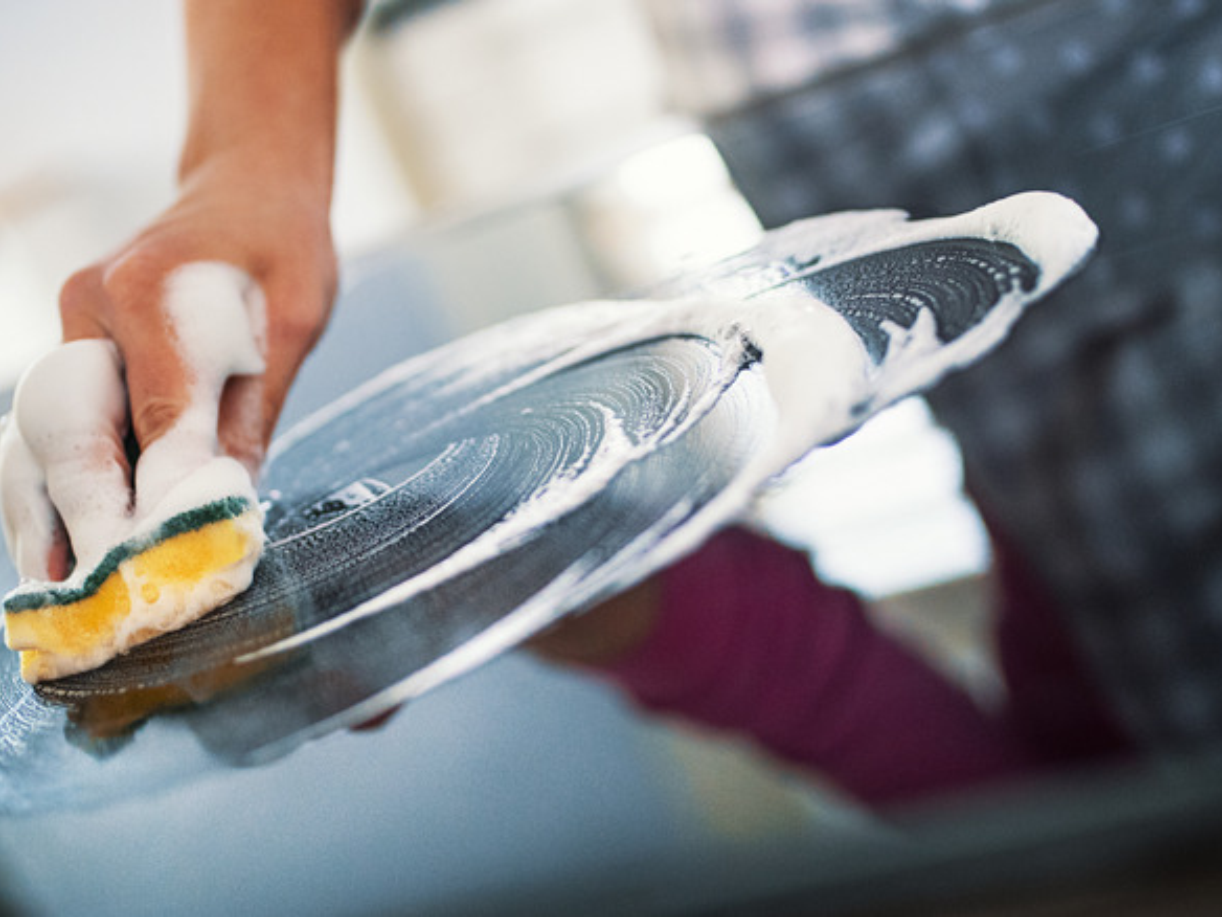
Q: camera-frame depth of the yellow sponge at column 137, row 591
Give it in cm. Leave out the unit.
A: 52.7
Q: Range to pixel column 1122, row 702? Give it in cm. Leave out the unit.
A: 32.0
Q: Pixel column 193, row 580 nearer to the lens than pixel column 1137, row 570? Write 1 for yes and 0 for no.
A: 0
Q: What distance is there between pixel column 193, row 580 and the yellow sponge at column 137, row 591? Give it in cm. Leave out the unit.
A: 1.8
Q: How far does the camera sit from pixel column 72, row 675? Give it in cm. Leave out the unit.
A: 53.5
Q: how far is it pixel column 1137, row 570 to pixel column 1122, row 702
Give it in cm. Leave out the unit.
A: 4.4
